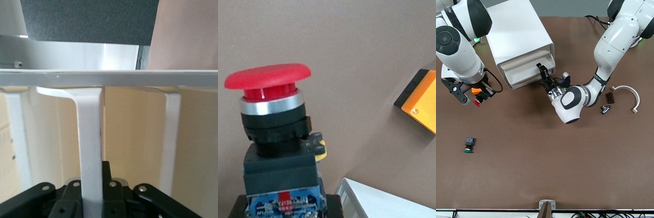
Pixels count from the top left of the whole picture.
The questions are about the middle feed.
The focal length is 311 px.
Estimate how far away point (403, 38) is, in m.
0.47
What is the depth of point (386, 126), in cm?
48.9
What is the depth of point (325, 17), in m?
0.45
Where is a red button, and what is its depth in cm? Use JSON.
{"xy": [269, 76], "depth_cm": 13.3}
